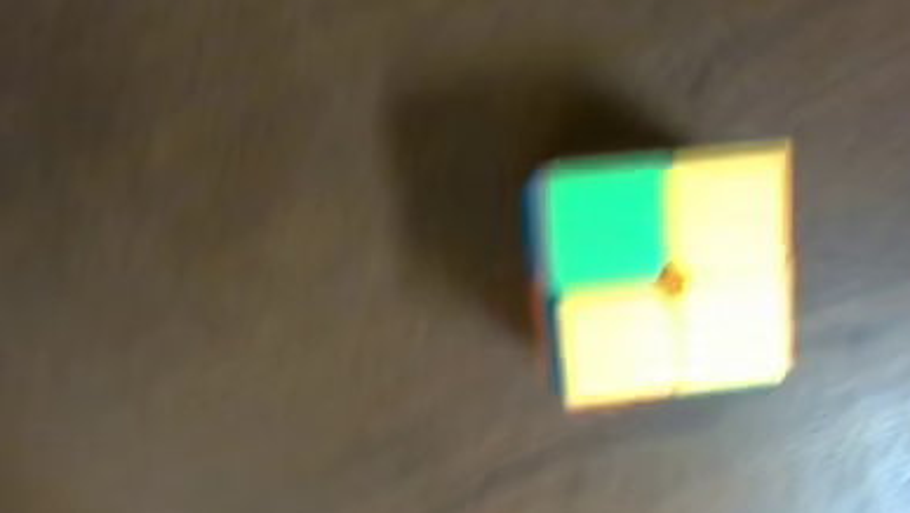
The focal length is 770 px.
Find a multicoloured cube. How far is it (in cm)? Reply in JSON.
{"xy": [659, 229], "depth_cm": 15.7}
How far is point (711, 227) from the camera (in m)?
0.157
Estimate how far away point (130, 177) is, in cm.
19.9
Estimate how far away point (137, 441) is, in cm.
21.6
